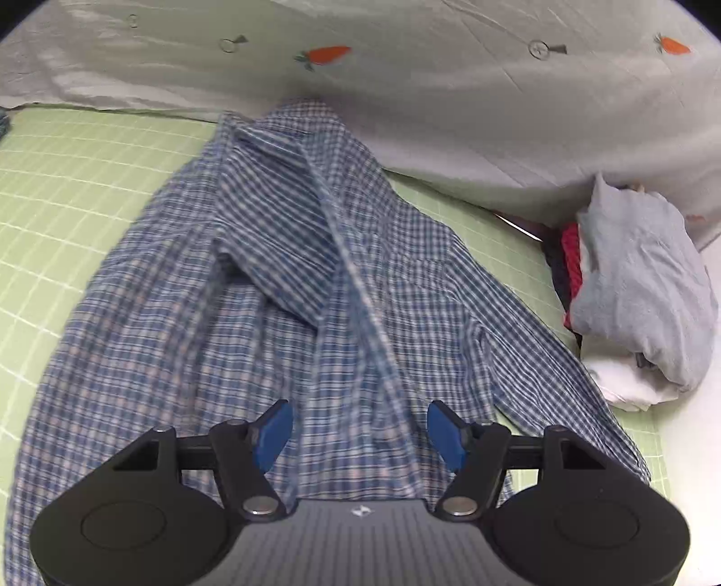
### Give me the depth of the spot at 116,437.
~6.4 inches

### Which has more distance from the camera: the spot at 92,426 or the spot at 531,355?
the spot at 531,355

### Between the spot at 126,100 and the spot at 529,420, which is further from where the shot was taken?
the spot at 126,100

